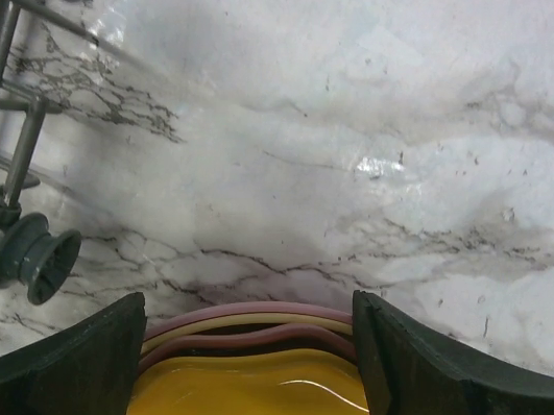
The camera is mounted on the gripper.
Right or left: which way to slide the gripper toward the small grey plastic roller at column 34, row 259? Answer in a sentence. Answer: The small grey plastic roller at column 34, row 259 is positioned to the gripper's left.
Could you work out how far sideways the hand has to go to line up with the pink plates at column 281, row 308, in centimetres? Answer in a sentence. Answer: Centering the tool tip on the pink plates at column 281, row 308 calls for a sideways translation of 1.1 centimetres to the right.
